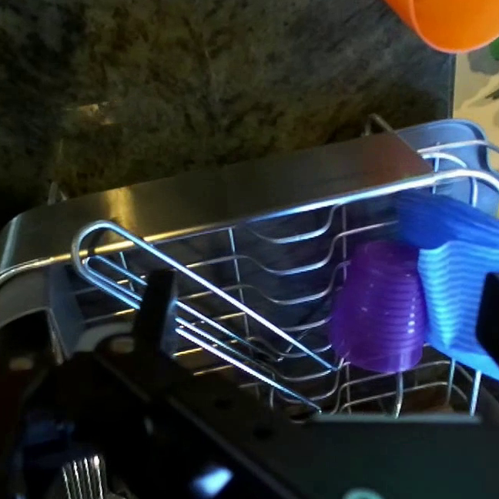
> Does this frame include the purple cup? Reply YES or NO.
YES.
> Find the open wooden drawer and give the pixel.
This photo doesn't show any open wooden drawer.
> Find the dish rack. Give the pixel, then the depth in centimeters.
(216, 193), 37 cm
